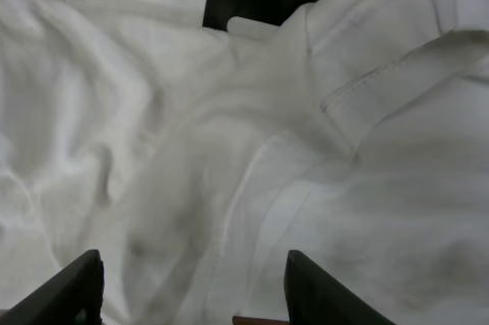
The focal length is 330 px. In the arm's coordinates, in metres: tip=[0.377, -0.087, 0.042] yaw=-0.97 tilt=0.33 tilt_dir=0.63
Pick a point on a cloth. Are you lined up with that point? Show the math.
Cloth: pixel (166, 96)
Where the gripper would land: (196, 215)
Offset right in the picture: about -0.012 m
Offset up in the picture: about 0.051 m
Picture right, in the arm's axes = (cos(yaw), sin(yaw)) = (cos(-0.97), sin(-0.97)) = (0.565, -0.825)
Picture up, in the arm's axes = (-sin(yaw), cos(yaw)) = (0.825, 0.565)
Move = offset right * picture right + offset up * picture up = -0.012 * (0.565, -0.825) + 0.051 * (0.825, 0.565) = (0.035, 0.039) m
Target = tip + move = (0.377, -0.087) + (0.035, 0.039) = (0.412, -0.048) m
Distance to move = sqrt(0.035^2 + 0.039^2) = 0.052 m
Lined up (within 0.02 m)? 0.052 >= 0.02, so no
